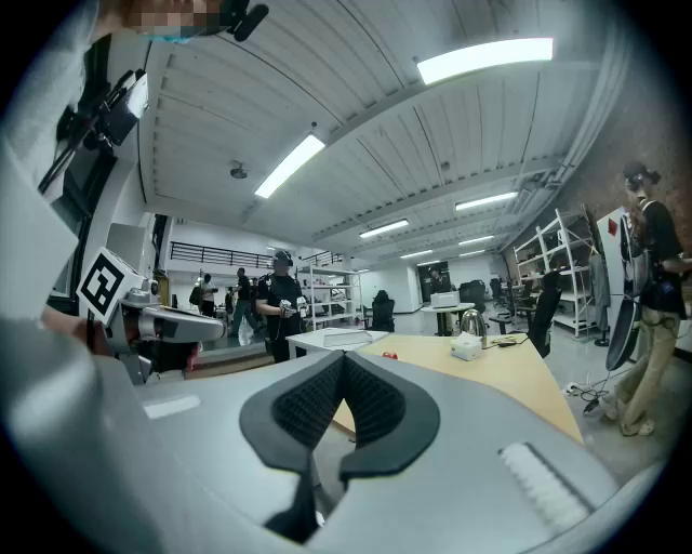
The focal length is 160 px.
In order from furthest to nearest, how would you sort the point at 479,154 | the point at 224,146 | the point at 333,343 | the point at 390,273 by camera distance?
the point at 390,273 > the point at 479,154 > the point at 224,146 > the point at 333,343

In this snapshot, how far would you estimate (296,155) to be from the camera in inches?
54.12

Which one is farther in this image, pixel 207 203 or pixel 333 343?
pixel 207 203

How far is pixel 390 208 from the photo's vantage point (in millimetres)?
3099

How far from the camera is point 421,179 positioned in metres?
2.357

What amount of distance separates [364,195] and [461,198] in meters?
2.072

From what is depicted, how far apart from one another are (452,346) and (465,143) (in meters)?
2.448

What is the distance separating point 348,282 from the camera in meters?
5.284

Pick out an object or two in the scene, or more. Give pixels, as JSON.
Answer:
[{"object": "apple", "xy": [389, 355]}]

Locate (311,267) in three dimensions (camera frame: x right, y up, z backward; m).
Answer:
(-0.782, 0.067, -3.597)

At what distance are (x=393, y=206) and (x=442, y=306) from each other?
2.115 m

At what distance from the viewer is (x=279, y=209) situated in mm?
2962

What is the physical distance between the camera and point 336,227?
3.938 m

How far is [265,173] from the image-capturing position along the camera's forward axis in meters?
1.976

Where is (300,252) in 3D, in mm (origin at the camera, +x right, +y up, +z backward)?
(-2129, 824, -7235)

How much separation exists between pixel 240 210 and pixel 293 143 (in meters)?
1.882

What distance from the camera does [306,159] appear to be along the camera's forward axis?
1.446m

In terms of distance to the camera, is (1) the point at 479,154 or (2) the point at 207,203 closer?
(1) the point at 479,154
